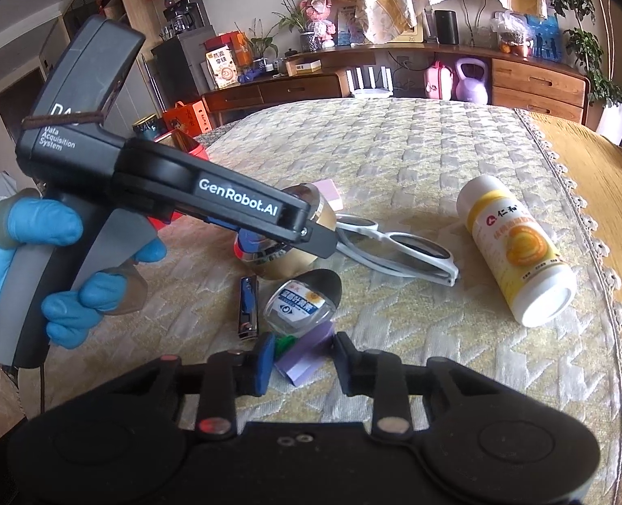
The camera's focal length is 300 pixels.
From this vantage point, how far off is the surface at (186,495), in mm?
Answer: The camera is 34 millimetres from the surface at (186,495).
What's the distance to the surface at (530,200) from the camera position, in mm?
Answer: 228 millimetres, roughly.
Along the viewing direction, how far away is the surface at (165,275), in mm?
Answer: The camera is 253 millimetres from the surface at (165,275).
